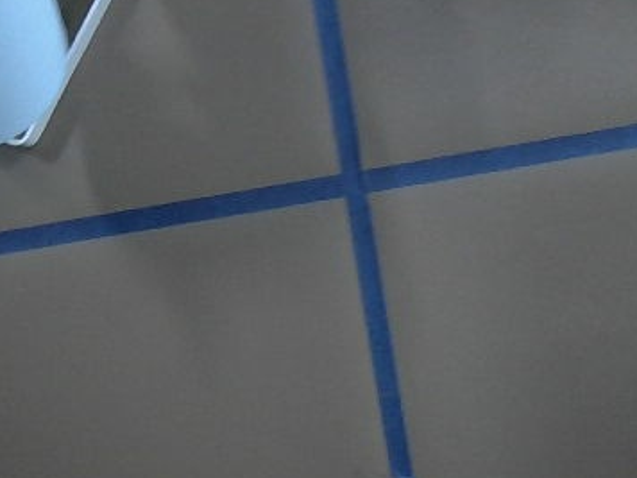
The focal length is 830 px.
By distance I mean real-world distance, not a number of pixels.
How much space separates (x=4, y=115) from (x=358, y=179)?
15.4cm

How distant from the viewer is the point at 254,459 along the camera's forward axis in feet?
1.18

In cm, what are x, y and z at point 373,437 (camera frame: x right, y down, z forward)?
(2.4, 8.7, 36.1)

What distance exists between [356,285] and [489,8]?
0.13m

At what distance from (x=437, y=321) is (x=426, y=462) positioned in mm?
63

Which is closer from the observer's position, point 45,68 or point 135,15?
point 45,68

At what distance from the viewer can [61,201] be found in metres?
0.35

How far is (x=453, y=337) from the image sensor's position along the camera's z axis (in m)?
0.36

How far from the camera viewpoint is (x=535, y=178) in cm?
36.1

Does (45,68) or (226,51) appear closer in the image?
(45,68)

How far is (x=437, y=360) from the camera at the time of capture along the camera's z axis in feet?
1.19

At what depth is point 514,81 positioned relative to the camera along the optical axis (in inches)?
14.12

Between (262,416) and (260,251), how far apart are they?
0.07 m

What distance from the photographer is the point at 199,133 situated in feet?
1.16

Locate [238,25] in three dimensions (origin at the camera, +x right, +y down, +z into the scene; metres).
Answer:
(-0.033, -0.088, 0.353)

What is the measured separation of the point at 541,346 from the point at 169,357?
16.1cm

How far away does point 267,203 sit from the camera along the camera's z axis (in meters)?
0.36

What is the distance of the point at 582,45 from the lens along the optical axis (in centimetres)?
35.9

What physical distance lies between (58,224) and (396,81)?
15.5cm

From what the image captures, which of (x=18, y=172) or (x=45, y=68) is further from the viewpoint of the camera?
(x=18, y=172)

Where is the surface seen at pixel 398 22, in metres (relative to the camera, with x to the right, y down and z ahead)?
(0.033, -0.089, 0.356)
